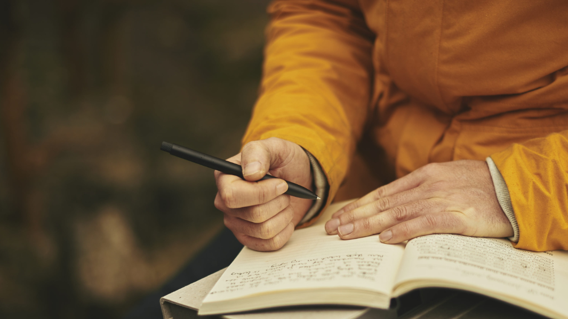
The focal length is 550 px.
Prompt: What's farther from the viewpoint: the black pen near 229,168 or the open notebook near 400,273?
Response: black pen

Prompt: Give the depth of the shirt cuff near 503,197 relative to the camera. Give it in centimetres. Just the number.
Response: 44.9

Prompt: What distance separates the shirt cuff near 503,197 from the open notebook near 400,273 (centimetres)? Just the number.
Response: 13.0

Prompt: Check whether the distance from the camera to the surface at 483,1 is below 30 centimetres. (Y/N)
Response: N

